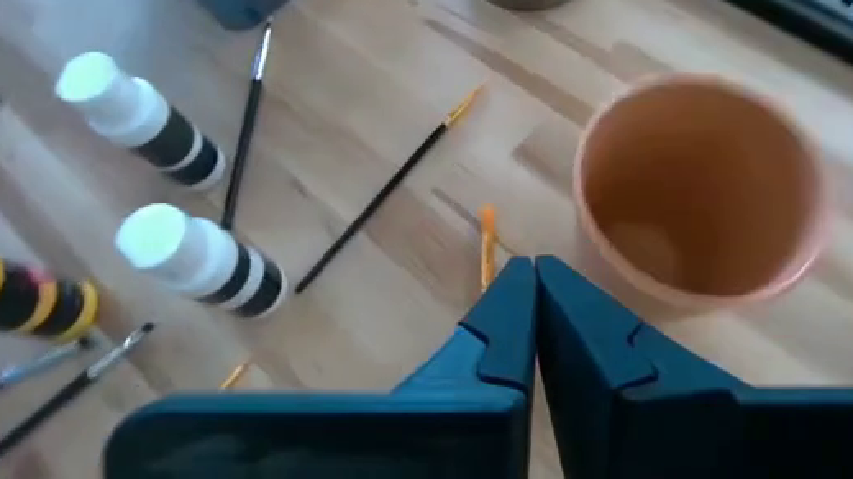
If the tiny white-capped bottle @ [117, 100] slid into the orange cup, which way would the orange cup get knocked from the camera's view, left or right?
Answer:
right
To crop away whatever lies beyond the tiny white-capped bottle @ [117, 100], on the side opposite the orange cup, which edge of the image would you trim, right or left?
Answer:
left
